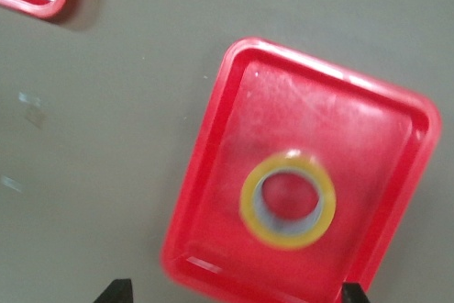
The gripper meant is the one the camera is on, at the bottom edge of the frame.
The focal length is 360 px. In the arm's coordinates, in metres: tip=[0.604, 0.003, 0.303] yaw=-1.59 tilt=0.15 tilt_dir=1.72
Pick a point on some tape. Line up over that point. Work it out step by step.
Tape: pixel (253, 209)
Spot straight below the gripper: (286, 174)
Offset right in the image ≈ -0.042 m
Offset up in the image ≈ -0.044 m
Image right, in the arm's axes = (cos(yaw), sin(yaw)) = (cos(-1.59), sin(-1.59)) = (-0.019, -1.000)
Image up, in the arm's axes = (-sin(yaw), cos(yaw)) = (1.000, -0.019)
Move = offset right · image right + offset up · image up = -0.042 · (-0.019, -1.000) + (-0.044) · (1.000, -0.019) = (-0.043, 0.043) m
Goal = tip + move = (0.604, 0.003) + (-0.043, 0.043) = (0.561, 0.046) m
Distance to move = √((-0.043)² + 0.043²) = 0.061 m
Already lined up (within 0.02 m)? 0.061 ≥ 0.02, so no
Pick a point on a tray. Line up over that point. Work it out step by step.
Tray: pixel (243, 115)
Spot straight below the gripper: (286, 174)
Offset right in the image ≈ -0.054 m
Offset up in the image ≈ 0.076 m
Image right, in the arm's axes = (cos(yaw), sin(yaw)) = (cos(-1.59), sin(-1.59)) = (-0.019, -1.000)
Image up, in the arm's axes = (-sin(yaw), cos(yaw)) = (1.000, -0.019)
Move = offset right · image right + offset up · image up = -0.054 · (-0.019, -1.000) + 0.076 · (1.000, -0.019) = (0.077, 0.053) m
Goal = tip + move = (0.604, 0.003) + (0.077, 0.053) = (0.681, 0.056) m
Distance to move = √(0.077² + 0.053²) = 0.093 m
Already lined up (within 0.02 m)? 0.093 ≥ 0.02, so no
